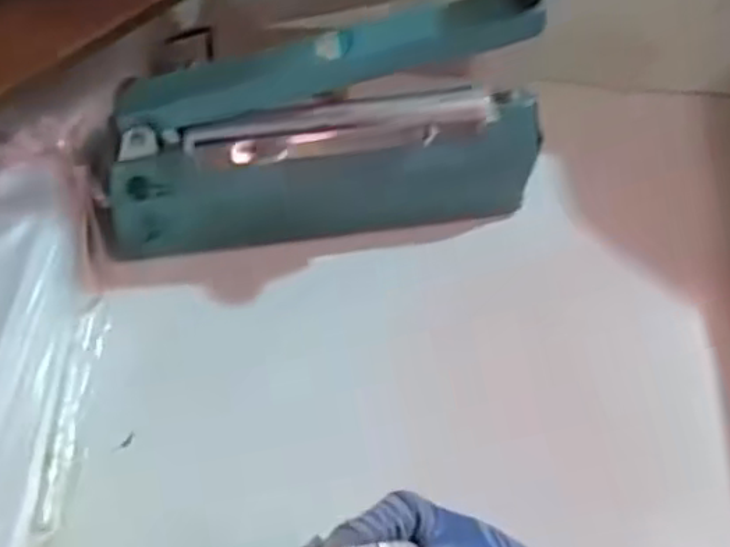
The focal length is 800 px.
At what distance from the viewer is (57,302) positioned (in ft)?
1.657

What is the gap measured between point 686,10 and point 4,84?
1.687 feet

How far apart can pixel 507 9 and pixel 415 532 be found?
1.053 ft

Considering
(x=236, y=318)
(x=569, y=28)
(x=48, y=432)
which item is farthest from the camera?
(x=569, y=28)

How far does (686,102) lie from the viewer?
686mm

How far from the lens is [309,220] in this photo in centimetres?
58.4

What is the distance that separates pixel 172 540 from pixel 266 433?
3.52 inches

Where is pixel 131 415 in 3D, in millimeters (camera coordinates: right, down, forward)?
(-154, 94, 505)

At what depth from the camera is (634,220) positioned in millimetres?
690

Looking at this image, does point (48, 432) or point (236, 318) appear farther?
point (236, 318)

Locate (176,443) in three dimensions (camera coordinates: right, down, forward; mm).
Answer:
(-123, 111, 500)

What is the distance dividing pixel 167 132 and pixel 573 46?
34.7 cm

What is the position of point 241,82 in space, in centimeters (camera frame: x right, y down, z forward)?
(-8.2, -12.4, 52.5)

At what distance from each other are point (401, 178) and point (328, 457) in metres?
0.207

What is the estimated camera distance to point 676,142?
68.3 centimetres

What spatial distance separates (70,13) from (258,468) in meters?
0.311

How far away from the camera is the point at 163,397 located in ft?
1.687

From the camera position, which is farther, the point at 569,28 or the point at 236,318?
the point at 569,28

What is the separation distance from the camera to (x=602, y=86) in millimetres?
707

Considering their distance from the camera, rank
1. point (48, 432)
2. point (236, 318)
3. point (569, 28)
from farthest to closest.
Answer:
point (569, 28) → point (236, 318) → point (48, 432)

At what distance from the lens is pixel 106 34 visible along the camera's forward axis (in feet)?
1.661

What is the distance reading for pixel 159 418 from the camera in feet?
1.663
